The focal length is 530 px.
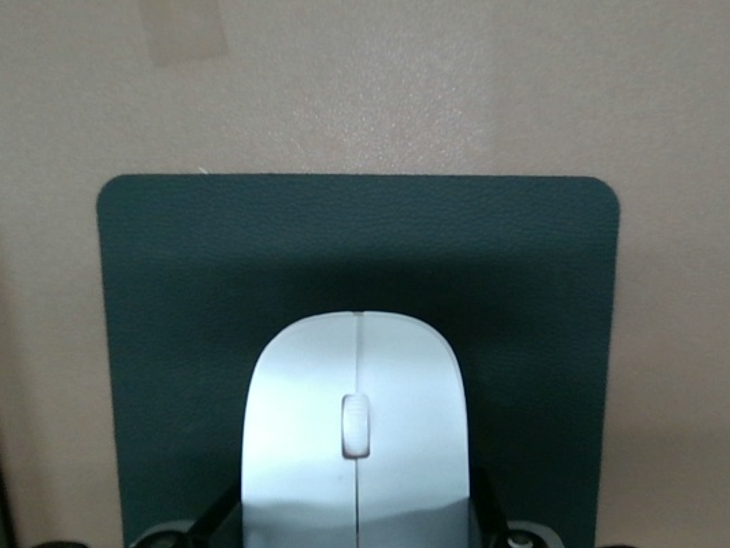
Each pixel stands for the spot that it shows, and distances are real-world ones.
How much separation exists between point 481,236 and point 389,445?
0.07 metres

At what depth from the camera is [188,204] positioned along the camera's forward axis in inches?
6.60

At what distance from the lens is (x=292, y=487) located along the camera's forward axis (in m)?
0.13

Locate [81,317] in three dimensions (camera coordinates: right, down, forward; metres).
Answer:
(-0.091, 0.014, 0.174)

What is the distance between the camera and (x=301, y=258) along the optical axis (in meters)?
0.17

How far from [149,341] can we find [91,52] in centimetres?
8.9

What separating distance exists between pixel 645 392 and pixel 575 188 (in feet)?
0.23

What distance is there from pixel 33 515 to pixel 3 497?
0.01 metres

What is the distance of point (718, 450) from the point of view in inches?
6.63

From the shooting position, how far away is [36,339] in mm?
176

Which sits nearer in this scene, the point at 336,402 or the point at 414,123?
the point at 336,402

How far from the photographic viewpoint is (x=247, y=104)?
0.16 m

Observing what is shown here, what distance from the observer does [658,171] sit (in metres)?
0.16

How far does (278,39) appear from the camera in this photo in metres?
0.16

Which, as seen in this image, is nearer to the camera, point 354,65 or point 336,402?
point 336,402

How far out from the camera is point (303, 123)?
0.536 feet

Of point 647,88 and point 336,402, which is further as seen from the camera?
point 647,88

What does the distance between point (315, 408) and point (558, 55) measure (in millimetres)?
124

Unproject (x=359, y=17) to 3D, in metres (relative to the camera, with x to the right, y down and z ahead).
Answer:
(-0.001, -0.076, 0.159)

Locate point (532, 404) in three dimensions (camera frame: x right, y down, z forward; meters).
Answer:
(0.054, 0.043, 0.168)

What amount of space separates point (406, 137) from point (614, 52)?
0.07 meters
